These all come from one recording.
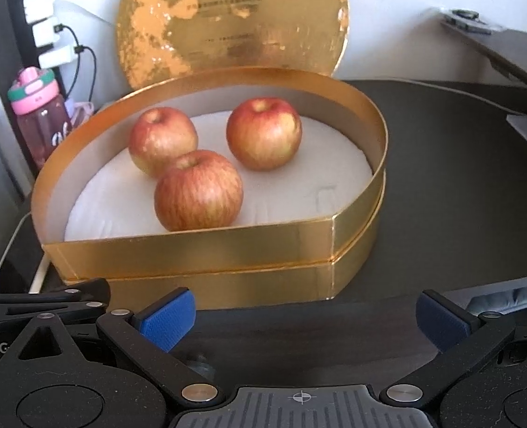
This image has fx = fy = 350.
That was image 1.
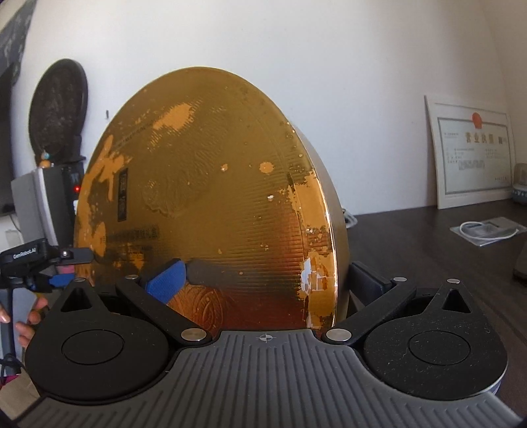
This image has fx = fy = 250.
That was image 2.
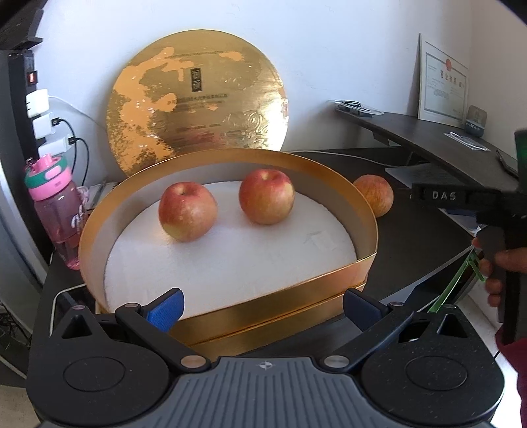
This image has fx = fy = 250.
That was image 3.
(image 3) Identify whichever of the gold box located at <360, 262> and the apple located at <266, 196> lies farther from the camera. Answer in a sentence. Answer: It's the apple.
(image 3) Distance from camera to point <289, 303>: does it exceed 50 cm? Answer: No
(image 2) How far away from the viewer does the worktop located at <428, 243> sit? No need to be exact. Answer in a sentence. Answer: That's 40 cm.
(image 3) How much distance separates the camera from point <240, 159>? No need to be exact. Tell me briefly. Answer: Close to 43 cm.
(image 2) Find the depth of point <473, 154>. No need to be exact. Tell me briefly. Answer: Estimated at 52 cm.
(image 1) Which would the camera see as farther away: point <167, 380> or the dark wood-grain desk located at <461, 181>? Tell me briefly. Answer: the dark wood-grain desk located at <461, 181>
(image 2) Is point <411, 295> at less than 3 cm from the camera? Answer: No
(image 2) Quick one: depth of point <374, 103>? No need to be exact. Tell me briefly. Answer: 55 cm or so.
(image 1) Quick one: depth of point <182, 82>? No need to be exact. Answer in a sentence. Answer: The camera is 46 cm from point <182, 82>.
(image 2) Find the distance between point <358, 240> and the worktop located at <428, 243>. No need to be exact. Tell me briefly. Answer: ~15 cm
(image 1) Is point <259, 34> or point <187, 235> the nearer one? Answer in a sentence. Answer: It looks like point <187, 235> is nearer.
